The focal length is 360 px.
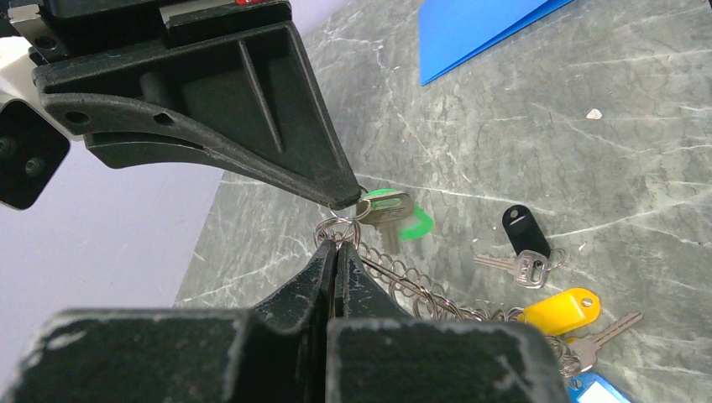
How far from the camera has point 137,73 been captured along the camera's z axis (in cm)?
13.9

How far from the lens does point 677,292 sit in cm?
19.1

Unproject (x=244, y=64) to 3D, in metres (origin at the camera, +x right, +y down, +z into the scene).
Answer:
(-0.047, -0.060, 0.154)

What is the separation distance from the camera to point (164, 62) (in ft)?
0.463

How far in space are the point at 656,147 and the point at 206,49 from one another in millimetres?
265

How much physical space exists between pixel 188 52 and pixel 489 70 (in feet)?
0.984

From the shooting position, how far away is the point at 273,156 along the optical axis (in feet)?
0.491

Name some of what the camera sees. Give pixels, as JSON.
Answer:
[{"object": "green key", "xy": [390, 210]}]

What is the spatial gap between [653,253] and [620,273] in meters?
0.020

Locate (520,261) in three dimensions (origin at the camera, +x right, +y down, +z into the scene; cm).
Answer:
(11.4, 4.0, 24.8)

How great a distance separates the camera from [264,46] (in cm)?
15.4

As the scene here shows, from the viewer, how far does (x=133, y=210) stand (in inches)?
23.75

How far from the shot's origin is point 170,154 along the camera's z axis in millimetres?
166

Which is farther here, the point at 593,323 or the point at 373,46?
the point at 373,46

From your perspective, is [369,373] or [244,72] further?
[244,72]

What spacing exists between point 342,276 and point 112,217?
61.3 centimetres

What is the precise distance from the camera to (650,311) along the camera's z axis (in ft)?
0.638

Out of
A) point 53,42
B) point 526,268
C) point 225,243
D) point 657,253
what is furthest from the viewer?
point 225,243
